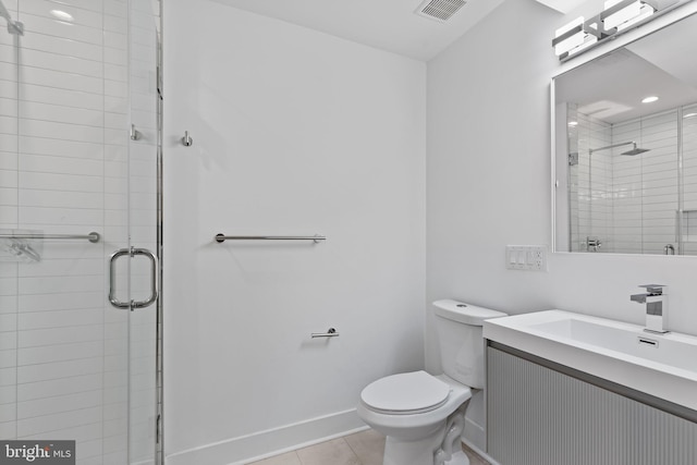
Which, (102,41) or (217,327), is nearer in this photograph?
(102,41)

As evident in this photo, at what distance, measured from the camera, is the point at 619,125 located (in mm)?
1305

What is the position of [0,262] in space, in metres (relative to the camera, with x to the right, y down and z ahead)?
(-0.66, 0.06, 0.64)

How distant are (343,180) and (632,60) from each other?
4.61 feet

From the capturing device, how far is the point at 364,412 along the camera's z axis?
4.75 ft

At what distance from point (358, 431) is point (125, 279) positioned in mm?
1638

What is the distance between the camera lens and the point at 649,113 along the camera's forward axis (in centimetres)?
121

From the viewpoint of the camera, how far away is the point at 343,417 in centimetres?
200

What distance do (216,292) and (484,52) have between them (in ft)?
6.46

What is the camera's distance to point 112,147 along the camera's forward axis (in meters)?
0.93

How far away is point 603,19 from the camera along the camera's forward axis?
1.30 metres

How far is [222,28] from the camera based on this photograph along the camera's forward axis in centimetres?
176

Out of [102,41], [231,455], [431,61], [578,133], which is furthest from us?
[431,61]

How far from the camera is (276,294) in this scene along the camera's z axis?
1.88 meters

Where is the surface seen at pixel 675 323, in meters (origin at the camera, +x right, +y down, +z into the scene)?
(1.11, 0.31, 1.14)

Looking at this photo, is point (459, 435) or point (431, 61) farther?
point (431, 61)

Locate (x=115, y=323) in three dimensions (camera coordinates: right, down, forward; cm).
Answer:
(-67, 26, 96)

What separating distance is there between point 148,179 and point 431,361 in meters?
1.95

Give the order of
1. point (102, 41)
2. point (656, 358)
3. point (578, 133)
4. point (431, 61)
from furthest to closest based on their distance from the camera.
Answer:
point (431, 61) → point (578, 133) → point (656, 358) → point (102, 41)

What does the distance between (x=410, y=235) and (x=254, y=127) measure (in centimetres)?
120

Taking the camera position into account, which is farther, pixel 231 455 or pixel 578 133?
pixel 231 455

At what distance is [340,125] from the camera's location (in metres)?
2.06

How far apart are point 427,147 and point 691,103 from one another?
1.36 metres
